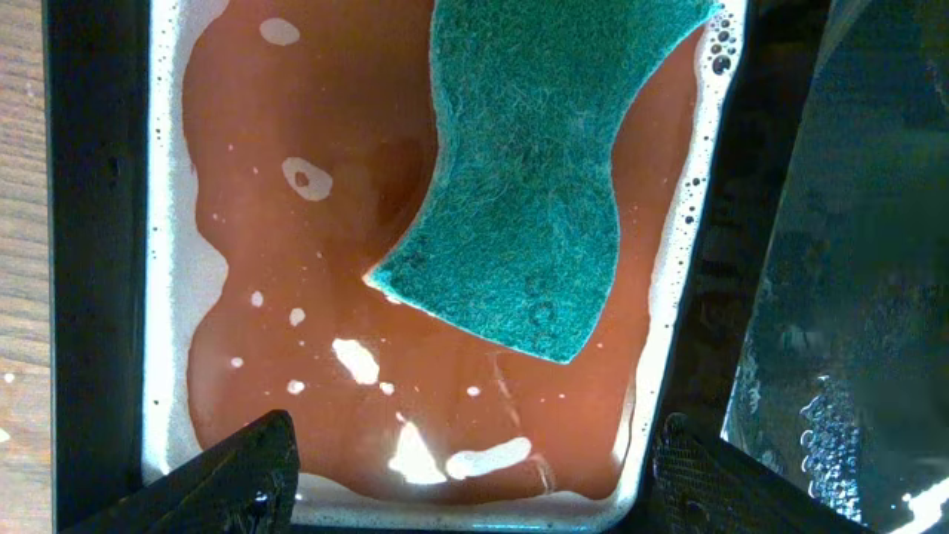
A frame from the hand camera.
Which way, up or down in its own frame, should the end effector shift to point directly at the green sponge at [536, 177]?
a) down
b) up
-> b) up
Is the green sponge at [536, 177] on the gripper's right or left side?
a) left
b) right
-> b) right
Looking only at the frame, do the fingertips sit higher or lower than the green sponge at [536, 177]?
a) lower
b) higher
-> a) lower
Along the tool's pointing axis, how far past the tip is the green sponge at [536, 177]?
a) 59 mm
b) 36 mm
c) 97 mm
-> a) 59 mm
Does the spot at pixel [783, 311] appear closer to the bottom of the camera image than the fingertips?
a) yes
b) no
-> b) no
